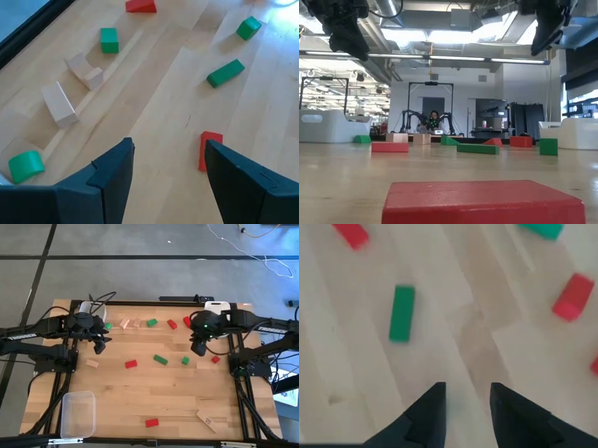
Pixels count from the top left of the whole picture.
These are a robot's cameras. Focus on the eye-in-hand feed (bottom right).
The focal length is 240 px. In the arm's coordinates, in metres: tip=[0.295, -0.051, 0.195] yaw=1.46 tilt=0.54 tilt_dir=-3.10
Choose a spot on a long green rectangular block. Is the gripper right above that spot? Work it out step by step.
Long green rectangular block: pixel (401, 313)
Where the gripper would land: (463, 394)
Error right in the image ≈ -0.082 m
Error up in the image ≈ 0.106 m
Image right, in the arm's axes = (cos(yaw), sin(yaw)) = (cos(1.46), sin(1.46)) = (0.111, 0.994)
Image up, in the arm's axes = (-sin(yaw), cos(yaw)) = (-0.994, 0.111)
Move = error right · image right + error up · image up = -0.082 · (0.111, 0.994) + 0.106 · (-0.994, 0.111) = (-0.114, -0.070) m
Goal = tip + move = (0.295, -0.051) + (-0.114, -0.070) = (0.181, -0.121) m
Distance to move = √((-0.114)² + (-0.070)²) = 0.134 m
Lined up (within 0.02 m)? 0.134 ≥ 0.02, so no
